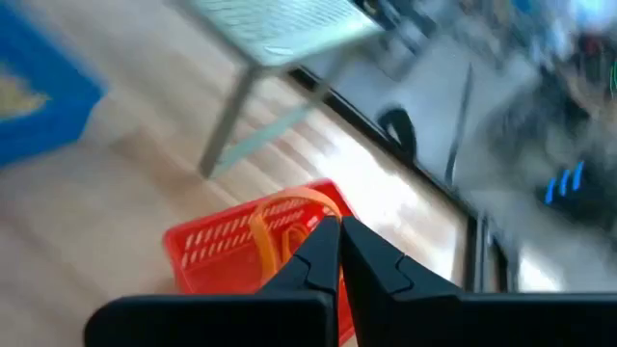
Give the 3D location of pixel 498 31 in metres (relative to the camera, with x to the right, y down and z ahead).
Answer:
(1.588, -1.227, 2.679)

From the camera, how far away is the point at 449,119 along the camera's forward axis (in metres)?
2.699

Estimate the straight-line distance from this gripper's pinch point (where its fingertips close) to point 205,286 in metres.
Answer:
0.168

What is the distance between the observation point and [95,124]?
0.870ft

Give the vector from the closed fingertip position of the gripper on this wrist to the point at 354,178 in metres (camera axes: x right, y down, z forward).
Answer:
(0.039, -0.011, 0.287)

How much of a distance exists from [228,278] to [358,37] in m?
0.257

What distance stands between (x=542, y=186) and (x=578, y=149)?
0.442m

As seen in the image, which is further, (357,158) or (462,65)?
(462,65)

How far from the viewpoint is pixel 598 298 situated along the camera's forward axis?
0.116 feet

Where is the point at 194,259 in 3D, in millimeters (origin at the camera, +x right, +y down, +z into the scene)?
(-89, 64, 229)

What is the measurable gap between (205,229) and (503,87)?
3.258 metres

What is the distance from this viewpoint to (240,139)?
1.112ft

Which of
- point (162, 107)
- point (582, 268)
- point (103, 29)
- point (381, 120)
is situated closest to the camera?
point (162, 107)

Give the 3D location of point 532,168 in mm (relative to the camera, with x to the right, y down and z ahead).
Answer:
(2041, -45, 2910)

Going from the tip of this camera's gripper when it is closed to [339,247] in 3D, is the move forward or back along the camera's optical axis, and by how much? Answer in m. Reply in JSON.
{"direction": "back", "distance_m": 0.026}

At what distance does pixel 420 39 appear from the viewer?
8.983 ft

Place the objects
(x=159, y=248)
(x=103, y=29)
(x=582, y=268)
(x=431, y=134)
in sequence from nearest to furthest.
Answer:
(x=159, y=248) → (x=103, y=29) → (x=431, y=134) → (x=582, y=268)

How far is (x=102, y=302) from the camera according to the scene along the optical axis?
0.197m

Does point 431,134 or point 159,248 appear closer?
point 159,248

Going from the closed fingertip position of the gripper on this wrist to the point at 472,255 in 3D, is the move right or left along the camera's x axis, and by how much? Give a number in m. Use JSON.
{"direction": "right", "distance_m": 0.193}

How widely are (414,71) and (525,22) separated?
943mm

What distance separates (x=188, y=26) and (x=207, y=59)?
6.3cm

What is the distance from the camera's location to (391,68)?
2608 mm

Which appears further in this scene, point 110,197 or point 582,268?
point 582,268

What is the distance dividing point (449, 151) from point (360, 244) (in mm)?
2554

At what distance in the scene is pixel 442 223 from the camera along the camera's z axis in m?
0.437

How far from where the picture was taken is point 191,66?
1.208 feet
